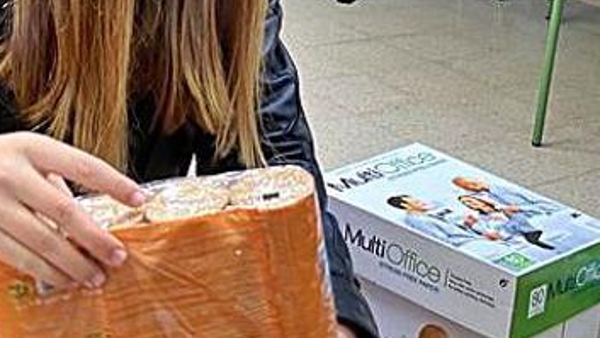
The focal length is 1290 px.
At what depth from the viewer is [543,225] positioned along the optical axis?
1.30m

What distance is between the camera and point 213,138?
118cm

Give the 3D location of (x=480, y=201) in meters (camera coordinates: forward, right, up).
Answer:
(1.34, 0.19, -0.03)

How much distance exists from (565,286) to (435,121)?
11.6 ft

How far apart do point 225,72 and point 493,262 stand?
303mm

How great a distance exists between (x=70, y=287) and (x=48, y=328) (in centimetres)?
3

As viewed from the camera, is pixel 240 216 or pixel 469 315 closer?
pixel 240 216

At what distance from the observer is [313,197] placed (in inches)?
29.4

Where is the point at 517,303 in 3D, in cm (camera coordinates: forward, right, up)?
(117, 20, -12)

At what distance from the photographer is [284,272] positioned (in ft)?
2.48

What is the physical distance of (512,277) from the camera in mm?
1166

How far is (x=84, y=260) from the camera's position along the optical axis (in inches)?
27.8

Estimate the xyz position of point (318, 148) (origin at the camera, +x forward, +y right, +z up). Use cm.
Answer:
(423, 6, 7)

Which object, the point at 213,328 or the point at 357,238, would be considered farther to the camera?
the point at 357,238

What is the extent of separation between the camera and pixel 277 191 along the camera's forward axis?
29.6 inches

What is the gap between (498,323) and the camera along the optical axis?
118 centimetres

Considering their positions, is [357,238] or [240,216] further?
[357,238]

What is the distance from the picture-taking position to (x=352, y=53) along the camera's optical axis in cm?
551

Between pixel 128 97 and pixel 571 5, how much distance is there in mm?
5964

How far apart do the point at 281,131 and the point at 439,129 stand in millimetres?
3457

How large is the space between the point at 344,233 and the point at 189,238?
2.02ft
